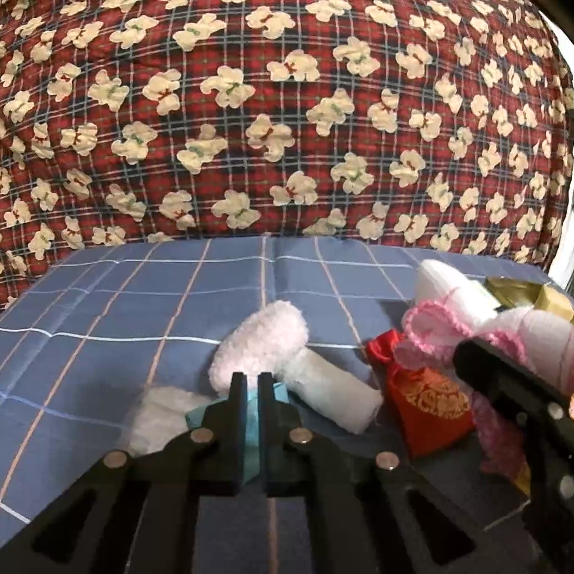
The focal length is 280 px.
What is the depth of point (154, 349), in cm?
23.1
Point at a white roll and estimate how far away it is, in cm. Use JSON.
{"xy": [333, 392], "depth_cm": 16.6}
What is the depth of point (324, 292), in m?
0.319
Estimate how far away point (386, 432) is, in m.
0.161
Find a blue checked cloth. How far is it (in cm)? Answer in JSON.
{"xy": [41, 398], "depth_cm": 17.4}
